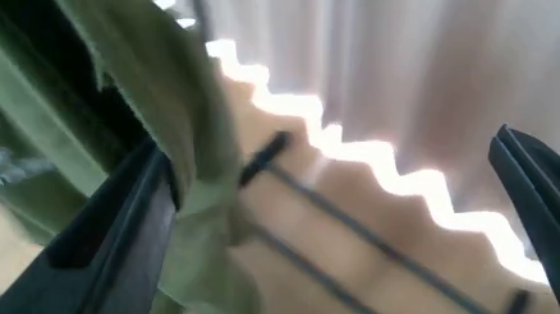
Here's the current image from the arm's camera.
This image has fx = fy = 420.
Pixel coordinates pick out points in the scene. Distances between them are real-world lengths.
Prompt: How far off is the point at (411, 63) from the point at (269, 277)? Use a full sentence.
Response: The point at (269, 277) and the point at (411, 63) sit about 58 cm from each other.

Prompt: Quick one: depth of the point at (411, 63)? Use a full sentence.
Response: The point at (411, 63) has a depth from the camera of 74 cm.

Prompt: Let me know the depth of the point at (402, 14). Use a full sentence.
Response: The estimated depth of the point at (402, 14) from the camera is 67 cm.

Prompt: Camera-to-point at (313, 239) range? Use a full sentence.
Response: Looking through the camera, the point at (313, 239) is about 101 cm away.

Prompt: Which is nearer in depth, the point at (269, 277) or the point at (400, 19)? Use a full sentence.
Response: Weighing the point at (269, 277) against the point at (400, 19) for camera distance, the nearer is the point at (400, 19).

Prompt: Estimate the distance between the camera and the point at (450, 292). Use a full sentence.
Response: Along the camera's viewing axis, the point at (450, 292) is 91 cm out.

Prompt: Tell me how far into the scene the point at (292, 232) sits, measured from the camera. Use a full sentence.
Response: Along the camera's viewing axis, the point at (292, 232) is 102 cm out.

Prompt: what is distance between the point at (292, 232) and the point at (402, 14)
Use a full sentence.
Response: From the point at (292, 232) to the point at (402, 14) it is 58 cm.

